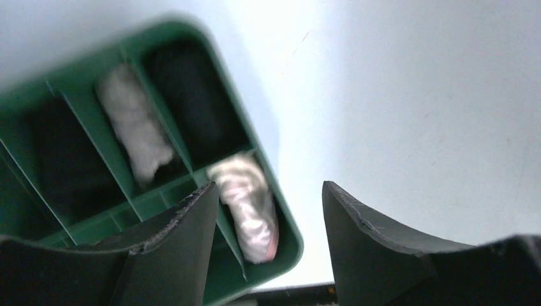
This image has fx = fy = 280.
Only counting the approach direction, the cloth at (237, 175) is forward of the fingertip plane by 3.0 in.
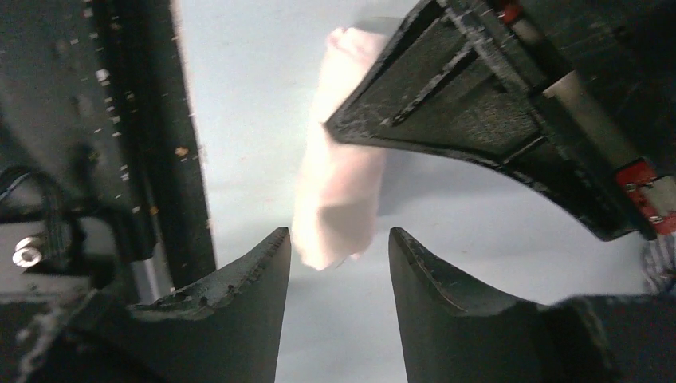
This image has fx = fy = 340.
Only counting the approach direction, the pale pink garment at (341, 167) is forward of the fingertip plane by 1.4 in.
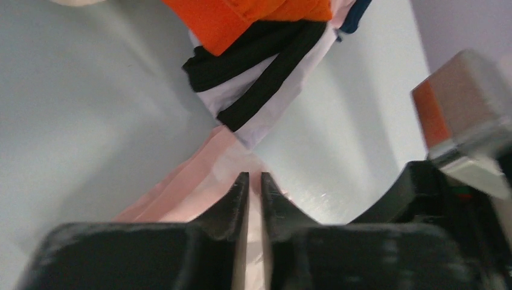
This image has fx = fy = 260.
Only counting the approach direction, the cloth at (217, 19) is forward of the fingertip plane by 2.7 in.
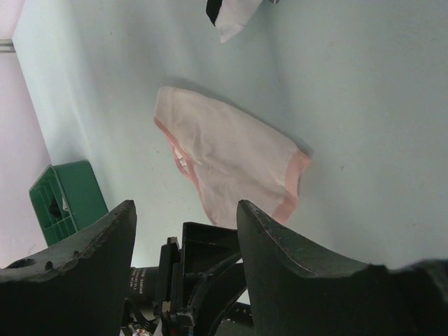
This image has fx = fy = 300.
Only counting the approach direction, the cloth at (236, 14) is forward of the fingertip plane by 8.5 in.
